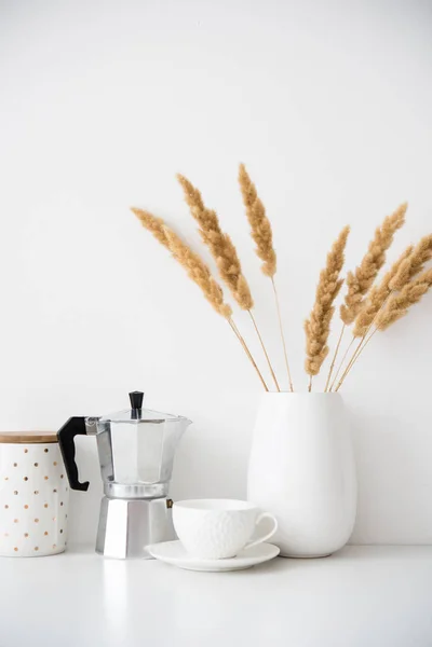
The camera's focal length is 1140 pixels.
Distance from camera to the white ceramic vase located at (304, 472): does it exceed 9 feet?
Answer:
No
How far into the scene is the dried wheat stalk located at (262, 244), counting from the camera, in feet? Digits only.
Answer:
4.6
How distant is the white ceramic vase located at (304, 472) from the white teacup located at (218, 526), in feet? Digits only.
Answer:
0.5
